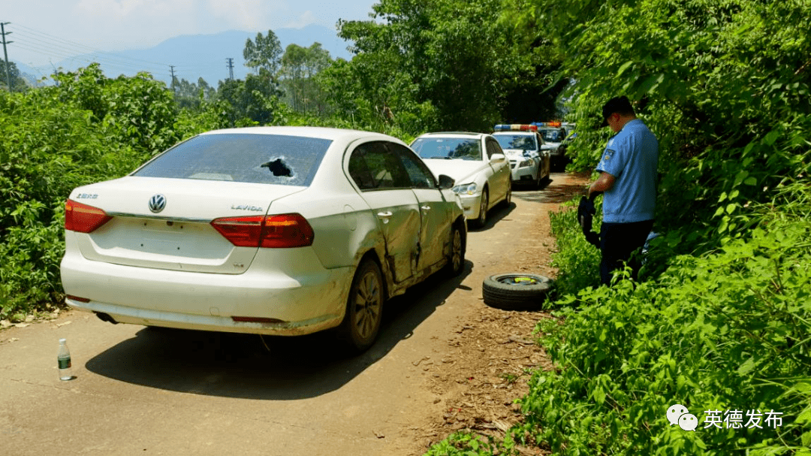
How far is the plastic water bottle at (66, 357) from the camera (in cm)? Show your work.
Endpoints: (61, 338), (67, 380)
Actual size ≈ 31.5 cm
Size in pixels = sqrt((67 - 61)^2 + (380 - 338)^2) = 42 px
Focal length ≈ 680 px
Distance = focal length * actual size / size in pixels = 680 * 31.5 / 42 = 510.0 cm
